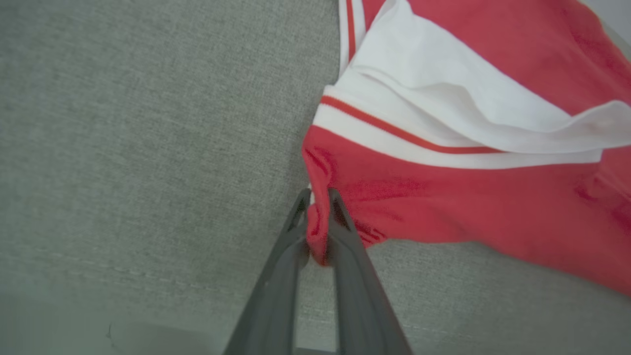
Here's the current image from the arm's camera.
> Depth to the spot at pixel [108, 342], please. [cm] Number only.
9.2
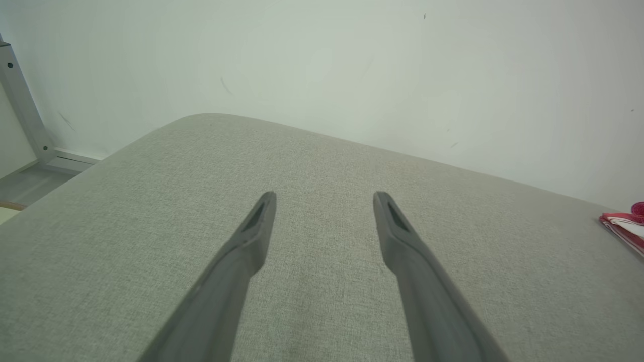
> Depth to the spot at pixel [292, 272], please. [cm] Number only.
21.1
